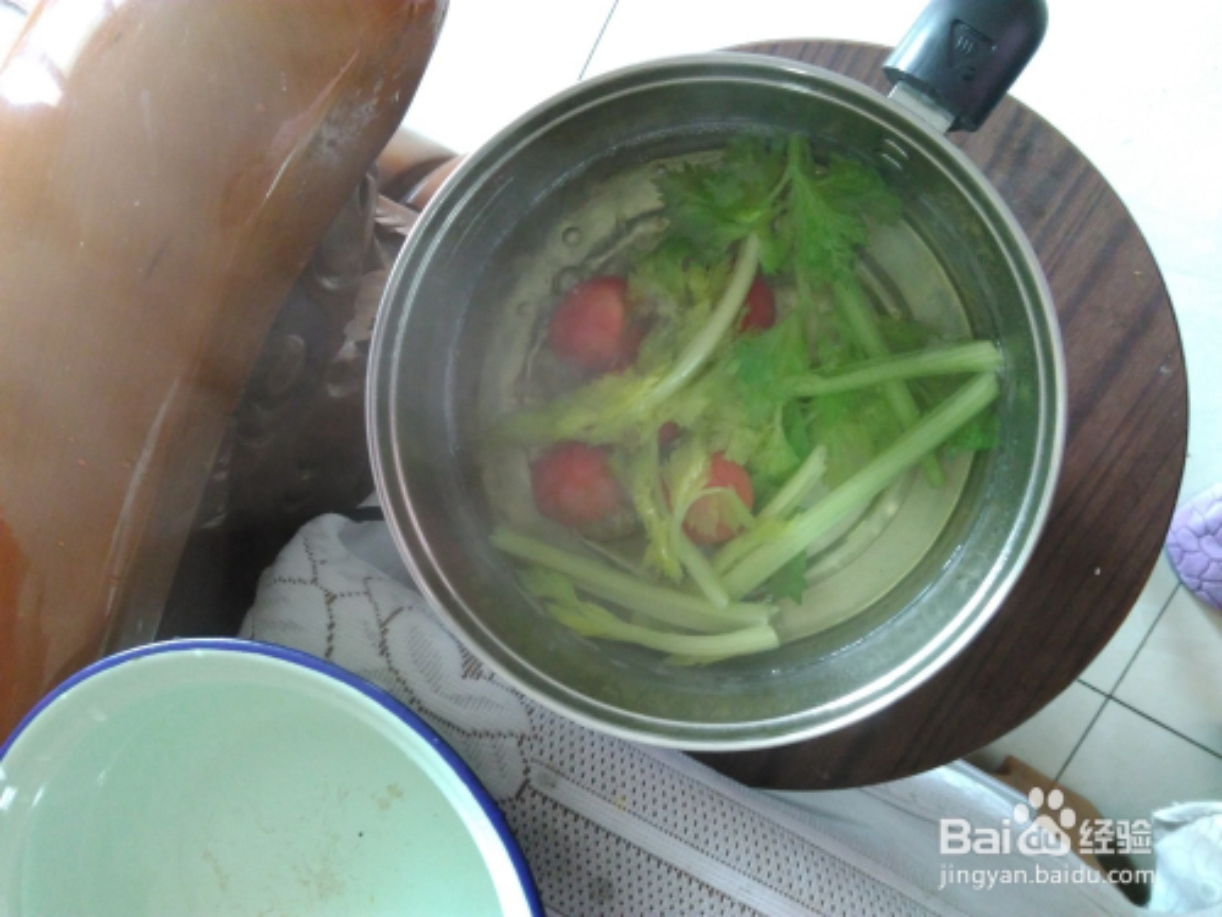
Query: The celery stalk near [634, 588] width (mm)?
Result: Best guess: 9 mm.
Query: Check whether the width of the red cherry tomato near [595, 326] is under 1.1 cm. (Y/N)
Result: N
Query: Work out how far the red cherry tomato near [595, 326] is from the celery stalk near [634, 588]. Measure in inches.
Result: It comes to 3 in.
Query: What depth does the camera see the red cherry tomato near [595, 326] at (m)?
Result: Approximately 0.34 m.
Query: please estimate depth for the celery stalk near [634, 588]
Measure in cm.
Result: Its depth is about 33 cm.
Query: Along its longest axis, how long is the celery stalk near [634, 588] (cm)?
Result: Estimated 8 cm.
